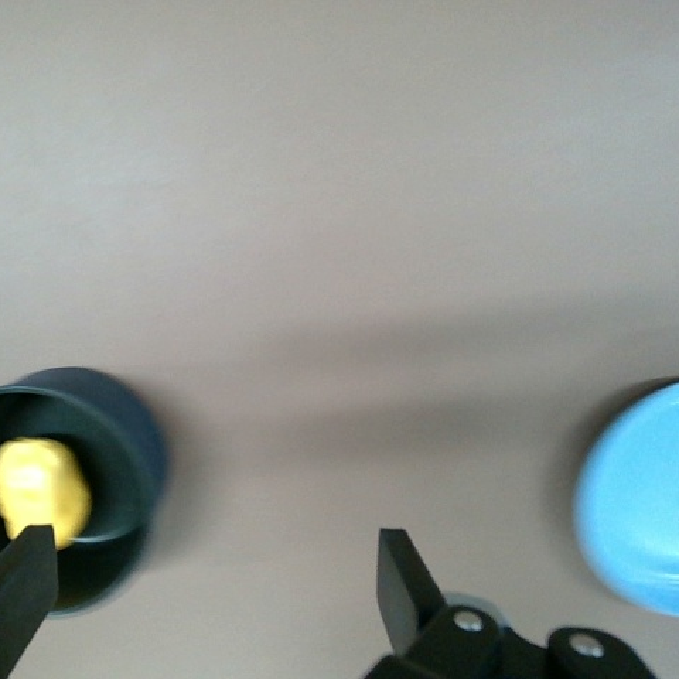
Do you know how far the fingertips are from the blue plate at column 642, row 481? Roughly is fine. roughly 0.42 meters
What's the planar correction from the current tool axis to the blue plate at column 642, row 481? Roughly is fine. right 0.32 meters and down 0.08 meters
